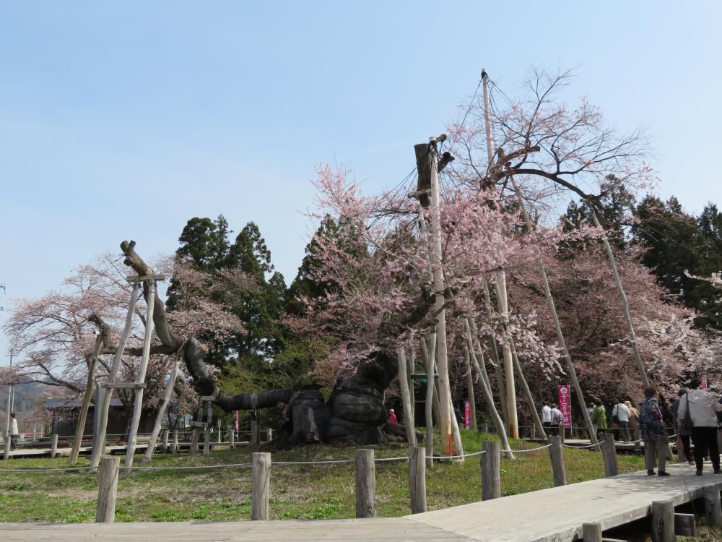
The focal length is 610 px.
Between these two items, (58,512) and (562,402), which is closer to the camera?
(58,512)

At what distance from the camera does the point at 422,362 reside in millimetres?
20656

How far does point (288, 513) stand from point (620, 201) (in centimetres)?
1685

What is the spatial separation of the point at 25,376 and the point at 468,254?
80.0ft

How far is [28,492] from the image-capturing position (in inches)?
489

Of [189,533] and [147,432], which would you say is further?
[147,432]

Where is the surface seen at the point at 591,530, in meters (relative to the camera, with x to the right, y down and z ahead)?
(2.32, 2.61, 6.13)

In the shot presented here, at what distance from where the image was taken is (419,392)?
30.7 meters

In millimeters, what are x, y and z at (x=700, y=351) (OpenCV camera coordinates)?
(6951, 1647, 12492)

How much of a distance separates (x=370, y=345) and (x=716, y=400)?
7833mm

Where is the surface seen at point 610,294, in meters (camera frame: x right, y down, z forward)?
(11.53, 1.08, 28.22)

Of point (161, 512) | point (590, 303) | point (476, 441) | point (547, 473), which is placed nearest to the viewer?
point (161, 512)

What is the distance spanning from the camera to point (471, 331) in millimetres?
17297

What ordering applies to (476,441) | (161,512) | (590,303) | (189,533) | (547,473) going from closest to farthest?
1. (189,533)
2. (161,512)
3. (547,473)
4. (476,441)
5. (590,303)

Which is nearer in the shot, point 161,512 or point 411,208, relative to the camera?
point 161,512

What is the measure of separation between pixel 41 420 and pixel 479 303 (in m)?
29.1

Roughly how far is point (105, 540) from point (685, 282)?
36630 mm

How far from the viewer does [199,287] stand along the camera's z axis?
113 feet

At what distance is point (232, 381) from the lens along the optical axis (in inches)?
1192

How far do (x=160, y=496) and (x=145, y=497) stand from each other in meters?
0.26

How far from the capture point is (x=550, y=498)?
855 centimetres

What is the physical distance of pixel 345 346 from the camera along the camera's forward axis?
18812mm

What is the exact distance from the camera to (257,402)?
1998 cm
